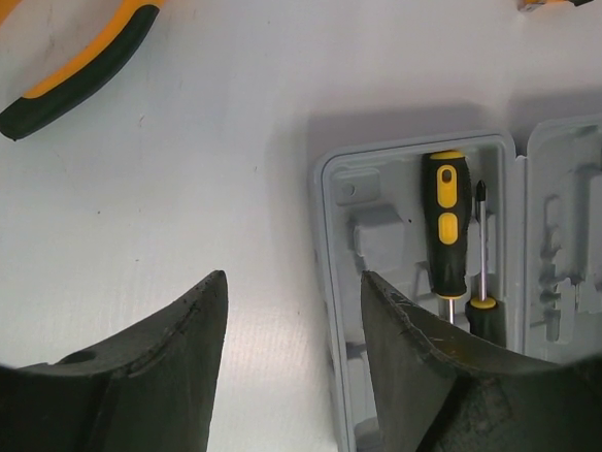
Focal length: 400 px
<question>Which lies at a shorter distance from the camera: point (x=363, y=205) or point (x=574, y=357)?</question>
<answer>Of point (x=363, y=205) and point (x=574, y=357), nearest the camera position is point (x=363, y=205).</answer>
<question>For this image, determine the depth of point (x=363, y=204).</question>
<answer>From where the picture was taken, point (x=363, y=204) is about 22.7 cm away.</answer>
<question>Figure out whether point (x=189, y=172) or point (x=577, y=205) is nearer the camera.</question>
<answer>For point (x=577, y=205) versus point (x=189, y=172), closer to the camera is point (x=189, y=172).</answer>
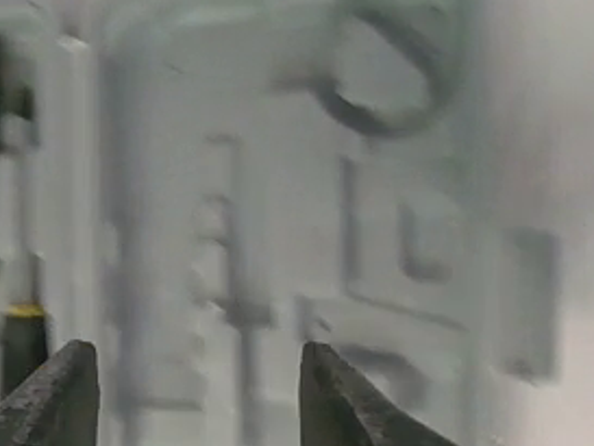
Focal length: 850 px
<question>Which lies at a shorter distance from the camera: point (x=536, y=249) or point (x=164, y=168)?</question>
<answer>Of point (x=536, y=249) and point (x=164, y=168), nearest the camera position is point (x=536, y=249).</answer>
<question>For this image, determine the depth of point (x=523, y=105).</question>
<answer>From where the picture was taken, point (x=523, y=105) is about 26.5 cm away.</answer>
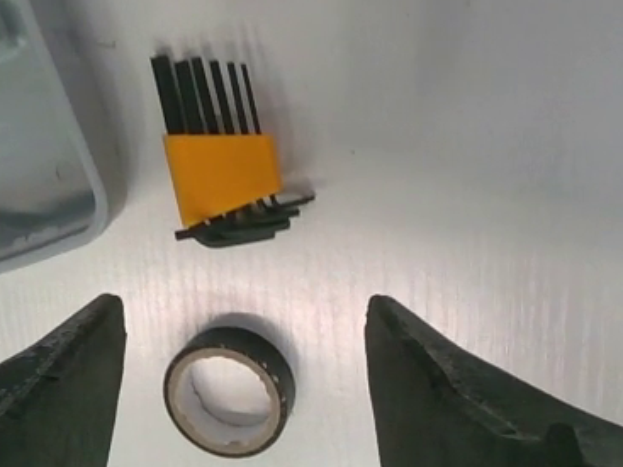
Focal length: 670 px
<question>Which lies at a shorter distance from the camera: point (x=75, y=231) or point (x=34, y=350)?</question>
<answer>Of point (x=75, y=231) and point (x=34, y=350), nearest the camera position is point (x=34, y=350).</answer>
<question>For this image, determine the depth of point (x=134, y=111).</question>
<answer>From where the picture was taken, point (x=134, y=111) is about 20.0 cm away.</answer>
